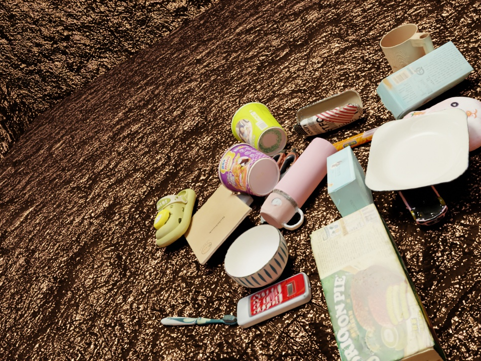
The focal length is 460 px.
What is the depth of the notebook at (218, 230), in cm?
99.7
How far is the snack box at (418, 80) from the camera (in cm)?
89.7
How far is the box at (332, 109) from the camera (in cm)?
104.8
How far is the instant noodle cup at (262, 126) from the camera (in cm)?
112.0
